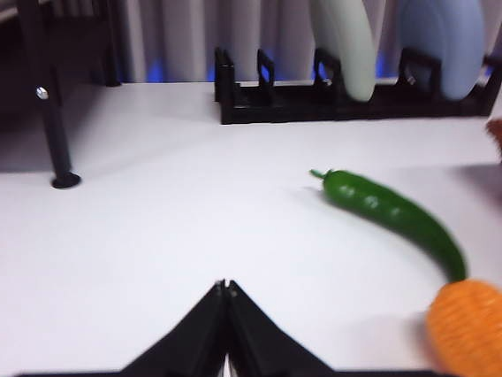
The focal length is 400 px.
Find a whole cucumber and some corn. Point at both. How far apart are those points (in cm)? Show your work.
Whole cucumber: pixel (395, 218), depth ≈ 33.4 cm
Corn: pixel (472, 342), depth ≈ 19.9 cm
Difference across the image ≈ 6.2 cm
Depth difference = 33.4 - 19.9 = 13.5 cm
Total distance = sqrt(difference across the image^2 + depth difference^2) = sqrt(6.2^2 + 13.5^2) = 14.9 cm
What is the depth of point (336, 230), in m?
0.35
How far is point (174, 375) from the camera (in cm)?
6.1
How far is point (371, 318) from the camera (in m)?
0.27
